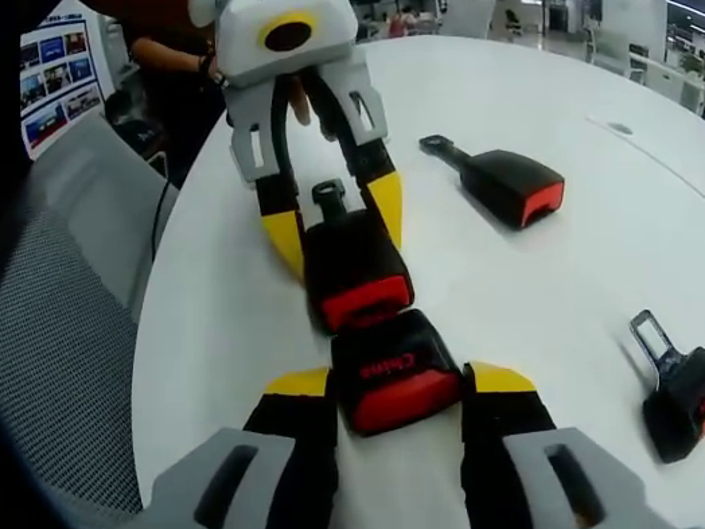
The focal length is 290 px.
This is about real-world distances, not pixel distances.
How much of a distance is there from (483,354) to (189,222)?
0.310 metres

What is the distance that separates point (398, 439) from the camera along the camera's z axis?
0.106m

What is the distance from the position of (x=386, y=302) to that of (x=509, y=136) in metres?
0.241

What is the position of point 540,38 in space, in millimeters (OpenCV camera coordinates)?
(2998, -3776, 2801)

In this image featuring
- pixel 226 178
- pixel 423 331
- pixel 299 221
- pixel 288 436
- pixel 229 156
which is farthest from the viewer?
pixel 229 156

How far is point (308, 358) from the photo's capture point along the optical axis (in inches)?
5.66

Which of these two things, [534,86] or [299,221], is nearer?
[299,221]

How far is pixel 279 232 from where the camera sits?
16.6 cm

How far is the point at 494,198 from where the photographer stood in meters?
0.171

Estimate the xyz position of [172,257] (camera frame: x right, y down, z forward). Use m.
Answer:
(-0.182, -0.004, 0.246)

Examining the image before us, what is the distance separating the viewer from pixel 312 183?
262 millimetres

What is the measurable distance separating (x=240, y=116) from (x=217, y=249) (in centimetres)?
12.5

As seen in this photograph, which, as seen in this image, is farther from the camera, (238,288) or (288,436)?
(238,288)

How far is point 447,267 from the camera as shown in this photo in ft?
0.526

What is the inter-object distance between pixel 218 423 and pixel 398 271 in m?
0.130

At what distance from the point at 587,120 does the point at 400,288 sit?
1.225 feet

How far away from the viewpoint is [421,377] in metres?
0.103

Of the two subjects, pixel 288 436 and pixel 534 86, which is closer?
pixel 288 436

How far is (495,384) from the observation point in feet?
0.271

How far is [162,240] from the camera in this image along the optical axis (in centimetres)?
27.7

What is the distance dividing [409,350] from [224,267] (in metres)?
0.165

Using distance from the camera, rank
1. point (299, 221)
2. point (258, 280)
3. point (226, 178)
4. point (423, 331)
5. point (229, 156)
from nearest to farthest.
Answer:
point (423, 331) < point (299, 221) < point (258, 280) < point (226, 178) < point (229, 156)

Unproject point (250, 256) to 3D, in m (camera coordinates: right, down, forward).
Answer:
(-0.080, -0.005, 0.212)
